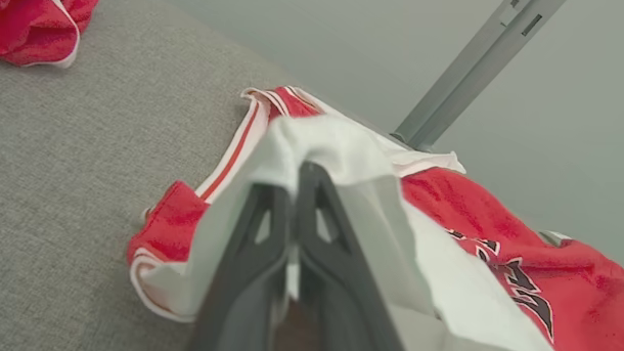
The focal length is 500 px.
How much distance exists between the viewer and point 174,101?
316 millimetres

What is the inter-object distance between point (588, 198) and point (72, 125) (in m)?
0.863

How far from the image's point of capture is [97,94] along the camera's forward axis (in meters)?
0.281

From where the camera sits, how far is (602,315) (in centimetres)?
38.3

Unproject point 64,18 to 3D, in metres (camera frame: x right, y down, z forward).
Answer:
(-0.134, -0.085, 0.258)

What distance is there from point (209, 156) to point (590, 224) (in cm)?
82.4

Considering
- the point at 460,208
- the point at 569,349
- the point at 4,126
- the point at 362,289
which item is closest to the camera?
the point at 362,289

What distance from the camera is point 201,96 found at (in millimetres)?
337

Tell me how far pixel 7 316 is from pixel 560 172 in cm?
85.8

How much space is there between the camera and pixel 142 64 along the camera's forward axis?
1.071 feet

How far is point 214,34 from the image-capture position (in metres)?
0.428

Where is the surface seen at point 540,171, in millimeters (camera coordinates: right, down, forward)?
(381, -9, 857)

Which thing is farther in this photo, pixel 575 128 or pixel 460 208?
pixel 575 128

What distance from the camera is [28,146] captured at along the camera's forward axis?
0.230m

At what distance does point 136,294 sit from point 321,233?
0.481 feet

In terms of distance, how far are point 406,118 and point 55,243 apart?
2.214ft

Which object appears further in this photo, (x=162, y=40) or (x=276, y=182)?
(x=162, y=40)

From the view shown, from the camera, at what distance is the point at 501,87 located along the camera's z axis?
30.79 inches

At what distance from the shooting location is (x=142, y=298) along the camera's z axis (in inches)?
7.78

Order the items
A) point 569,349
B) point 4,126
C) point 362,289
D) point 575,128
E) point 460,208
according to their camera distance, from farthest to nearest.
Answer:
point 575,128 > point 460,208 > point 569,349 > point 4,126 > point 362,289

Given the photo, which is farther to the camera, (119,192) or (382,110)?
(382,110)

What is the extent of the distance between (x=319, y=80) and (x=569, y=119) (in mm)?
394

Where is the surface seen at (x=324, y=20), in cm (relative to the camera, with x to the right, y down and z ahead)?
(2.0, -23.1, 73.3)
